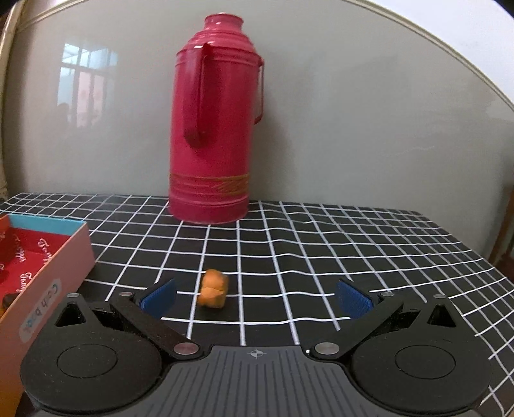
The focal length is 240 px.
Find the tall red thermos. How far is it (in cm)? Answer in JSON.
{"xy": [215, 135], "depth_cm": 33.0}
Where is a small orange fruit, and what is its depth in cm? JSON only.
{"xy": [213, 292], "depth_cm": 20.6}
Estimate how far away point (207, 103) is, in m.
0.303
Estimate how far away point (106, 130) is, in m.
0.429
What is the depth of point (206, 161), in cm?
34.6
